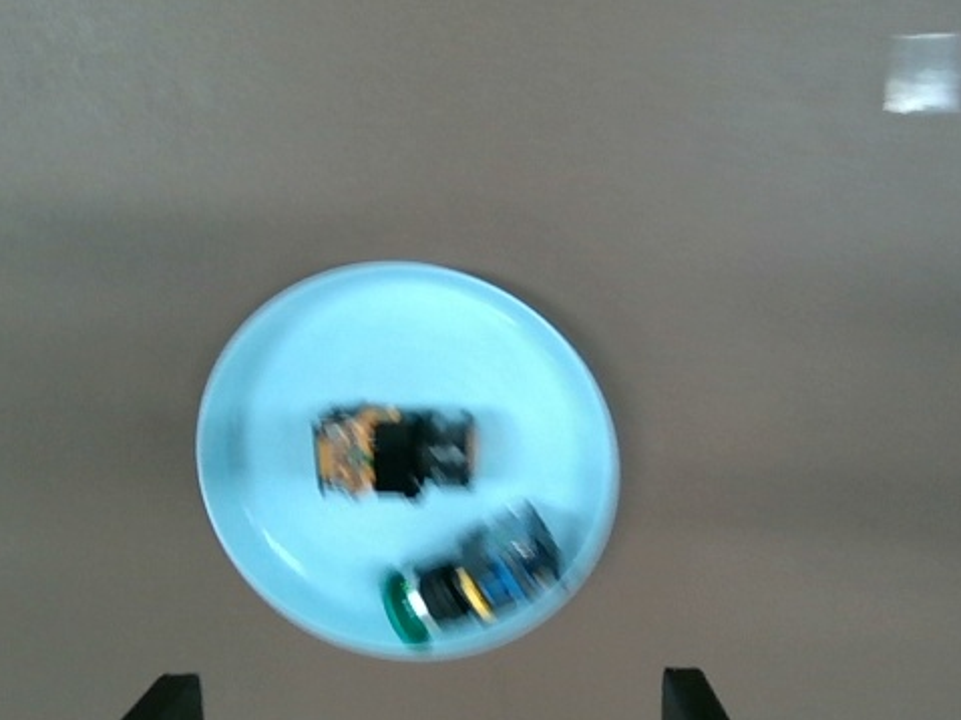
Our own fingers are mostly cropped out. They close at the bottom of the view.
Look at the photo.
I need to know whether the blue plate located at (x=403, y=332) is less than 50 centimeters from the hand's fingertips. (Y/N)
Y.

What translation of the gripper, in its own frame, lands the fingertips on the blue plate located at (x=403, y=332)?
Left by 2.7 centimeters; up by 7.2 centimeters; forward by 18.9 centimeters.

